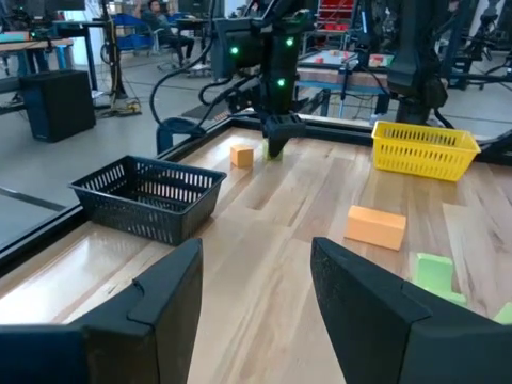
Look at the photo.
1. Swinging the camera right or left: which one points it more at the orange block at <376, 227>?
right
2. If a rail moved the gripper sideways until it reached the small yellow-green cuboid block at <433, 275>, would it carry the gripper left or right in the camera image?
right
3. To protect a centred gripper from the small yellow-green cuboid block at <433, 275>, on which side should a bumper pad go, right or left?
right
